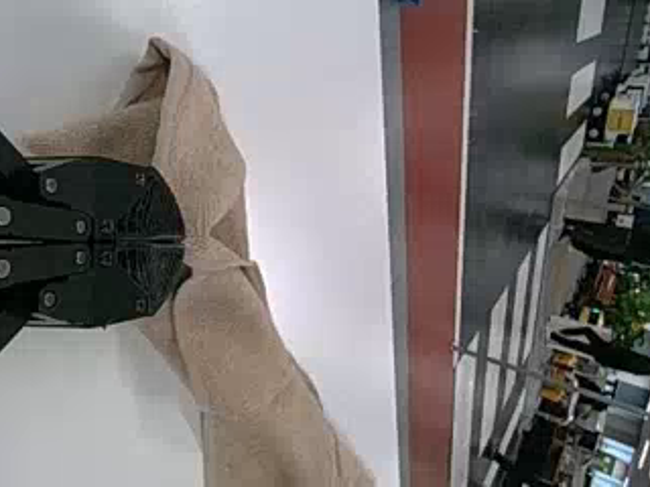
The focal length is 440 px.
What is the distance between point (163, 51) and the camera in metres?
0.294

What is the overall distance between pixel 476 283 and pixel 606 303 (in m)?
7.466

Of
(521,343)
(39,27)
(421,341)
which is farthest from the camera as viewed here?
(521,343)

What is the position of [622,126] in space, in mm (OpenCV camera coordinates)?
(4961, -1948, 7186)

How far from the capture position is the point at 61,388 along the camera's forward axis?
303 mm

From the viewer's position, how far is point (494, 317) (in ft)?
15.143

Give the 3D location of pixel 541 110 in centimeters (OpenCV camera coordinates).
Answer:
(229.0, -140.9, 459.0)

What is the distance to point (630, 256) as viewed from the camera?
5.600m

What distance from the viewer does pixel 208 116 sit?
1.092ft

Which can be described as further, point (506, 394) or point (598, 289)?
point (598, 289)

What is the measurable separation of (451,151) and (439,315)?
119.0 cm

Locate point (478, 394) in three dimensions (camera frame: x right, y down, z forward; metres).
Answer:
(1.673, 1.652, 4.761)

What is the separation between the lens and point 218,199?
1.163ft

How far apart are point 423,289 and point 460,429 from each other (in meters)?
2.309

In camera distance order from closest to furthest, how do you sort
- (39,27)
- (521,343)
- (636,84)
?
(39,27) → (521,343) → (636,84)

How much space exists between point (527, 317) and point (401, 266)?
4394 mm

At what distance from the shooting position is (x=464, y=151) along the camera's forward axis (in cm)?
295.8

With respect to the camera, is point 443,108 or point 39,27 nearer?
point 39,27

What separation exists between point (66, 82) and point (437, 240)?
277.2 centimetres

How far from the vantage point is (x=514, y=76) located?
3.605 m

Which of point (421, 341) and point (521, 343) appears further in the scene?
point (521, 343)

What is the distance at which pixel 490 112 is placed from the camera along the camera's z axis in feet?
10.755

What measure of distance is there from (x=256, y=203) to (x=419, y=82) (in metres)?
2.104
